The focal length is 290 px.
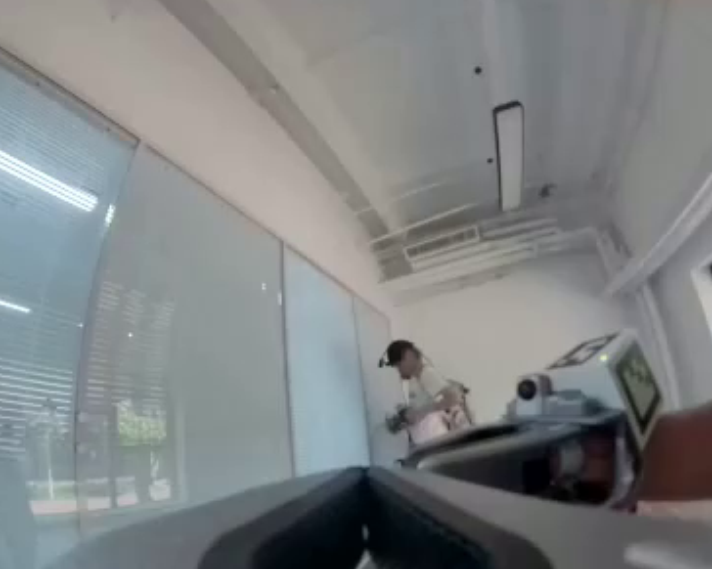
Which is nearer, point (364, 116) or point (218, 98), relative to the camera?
point (218, 98)

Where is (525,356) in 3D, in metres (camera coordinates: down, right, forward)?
(0.780, 1.922, 3.024)

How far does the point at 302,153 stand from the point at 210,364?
218.4 centimetres

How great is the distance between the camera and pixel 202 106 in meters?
1.522

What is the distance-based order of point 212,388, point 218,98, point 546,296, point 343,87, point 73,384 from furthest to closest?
point 546,296 > point 343,87 > point 218,98 > point 212,388 > point 73,384

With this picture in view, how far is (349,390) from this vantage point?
6.892ft

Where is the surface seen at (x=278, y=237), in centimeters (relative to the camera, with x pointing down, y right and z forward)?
(-31.0, -49.6, 187.8)

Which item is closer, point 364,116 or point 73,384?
point 73,384

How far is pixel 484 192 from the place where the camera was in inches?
127.90

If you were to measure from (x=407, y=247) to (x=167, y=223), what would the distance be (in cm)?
279.2

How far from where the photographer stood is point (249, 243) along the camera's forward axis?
1.596m

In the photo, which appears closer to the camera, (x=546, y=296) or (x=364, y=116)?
(x=364, y=116)

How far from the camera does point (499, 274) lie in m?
3.516

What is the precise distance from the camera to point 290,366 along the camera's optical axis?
158.5 centimetres

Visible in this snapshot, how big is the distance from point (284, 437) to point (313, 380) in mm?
447

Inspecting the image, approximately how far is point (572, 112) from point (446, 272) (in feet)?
6.904

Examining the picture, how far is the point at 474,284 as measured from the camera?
3.593m

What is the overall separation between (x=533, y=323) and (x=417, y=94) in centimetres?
267.0

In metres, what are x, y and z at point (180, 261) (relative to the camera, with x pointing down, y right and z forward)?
(-0.113, -0.735, 1.140)

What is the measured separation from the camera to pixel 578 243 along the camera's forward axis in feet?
9.894

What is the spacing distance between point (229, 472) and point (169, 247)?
3.158ft

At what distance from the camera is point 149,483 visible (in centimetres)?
69.7

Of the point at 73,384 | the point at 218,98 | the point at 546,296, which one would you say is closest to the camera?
the point at 73,384
